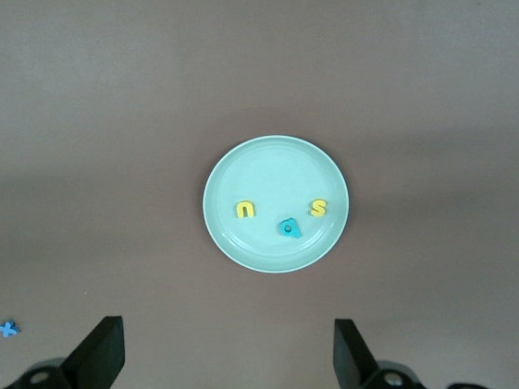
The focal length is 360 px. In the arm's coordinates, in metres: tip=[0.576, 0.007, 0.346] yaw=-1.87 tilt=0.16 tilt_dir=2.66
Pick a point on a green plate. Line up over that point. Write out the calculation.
Green plate: pixel (234, 172)
Spot straight below the gripper: (252, 172)
Offset right in the picture ≈ -0.025 m
Offset up in the picture ≈ 0.002 m
Picture right, in the arm's axes = (cos(yaw), sin(yaw)) = (cos(-1.87), sin(-1.87)) = (-0.295, -0.956)
Picture up, in the arm's axes = (-sin(yaw), cos(yaw)) = (0.956, -0.295)
Move = offset right · picture right + offset up · picture up = -0.025 · (-0.295, -0.956) + 0.002 · (0.956, -0.295) = (0.009, 0.023) m
New position = tip + move = (0.576, 0.007) + (0.009, 0.023) = (0.585, 0.030) m
Length of the move = √(0.009² + 0.023²) = 0.025 m
Lined up before moving (within 0.02 m)? 0.025 ≥ 0.02, so no
